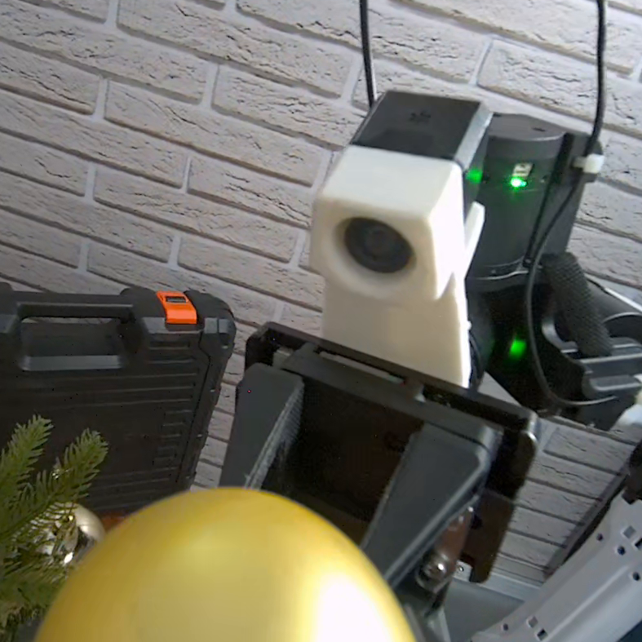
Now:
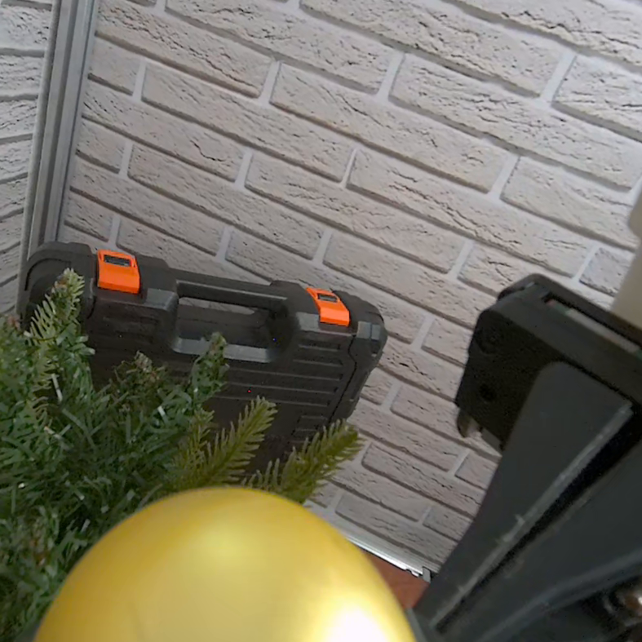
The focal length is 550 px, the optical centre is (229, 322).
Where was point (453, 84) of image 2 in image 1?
[265, 90]
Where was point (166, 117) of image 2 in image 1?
[8, 138]
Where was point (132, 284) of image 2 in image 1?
out of view
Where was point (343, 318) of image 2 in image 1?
[190, 317]
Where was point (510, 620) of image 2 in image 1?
moved
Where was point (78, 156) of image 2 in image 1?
out of view
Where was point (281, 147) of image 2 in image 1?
[122, 159]
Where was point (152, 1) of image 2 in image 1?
out of view
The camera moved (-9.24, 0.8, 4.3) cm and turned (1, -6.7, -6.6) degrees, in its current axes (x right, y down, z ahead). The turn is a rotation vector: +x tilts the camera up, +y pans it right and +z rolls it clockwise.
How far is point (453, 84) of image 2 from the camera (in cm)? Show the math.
In image 1: (265, 90)
Lens distortion: small, but non-square pixels can throw off triangulation
Estimated depth ≈ 57.0 cm
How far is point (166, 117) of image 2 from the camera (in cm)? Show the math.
In image 1: (8, 138)
Lens distortion: small, but non-square pixels can throw off triangulation
Estimated depth ≈ 68.1 cm
